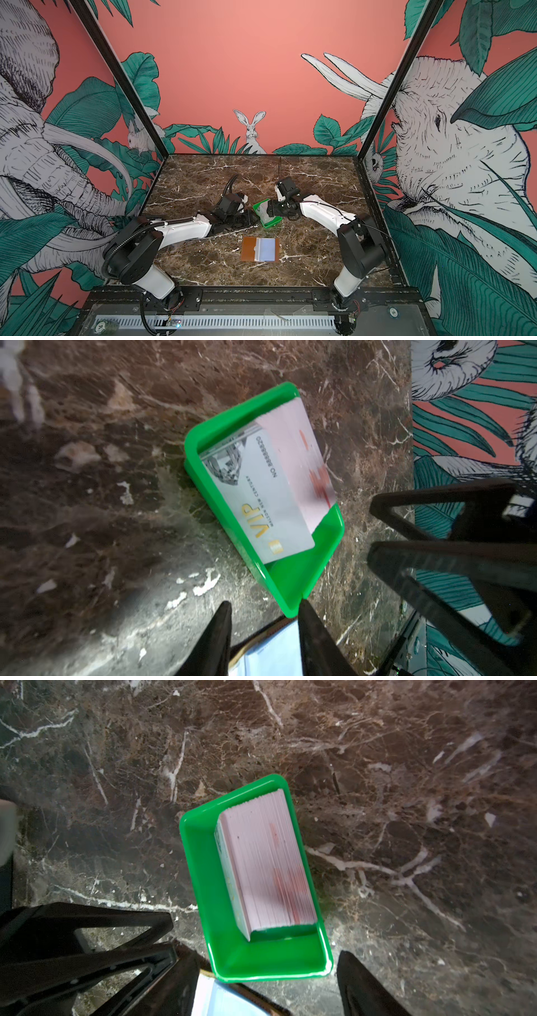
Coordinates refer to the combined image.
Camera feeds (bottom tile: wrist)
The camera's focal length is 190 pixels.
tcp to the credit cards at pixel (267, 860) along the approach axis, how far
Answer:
5.2cm
